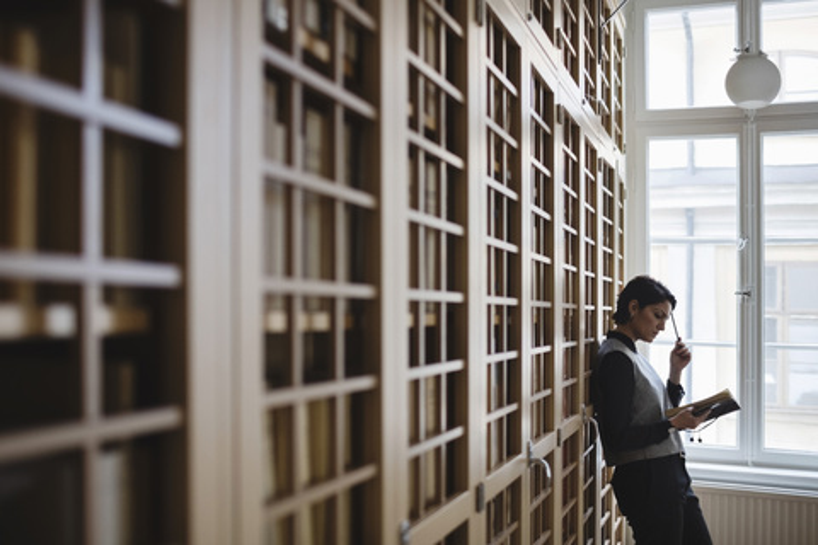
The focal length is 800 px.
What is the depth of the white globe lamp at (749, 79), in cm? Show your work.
Edges: (748, 48), (748, 110)
Physical size: about 29.9 cm
Size in pixels = 110 - 48 = 62 px
Depth = focal length * physical size / size in pixels = 800 * 29.9 / 62 = 385.8 cm
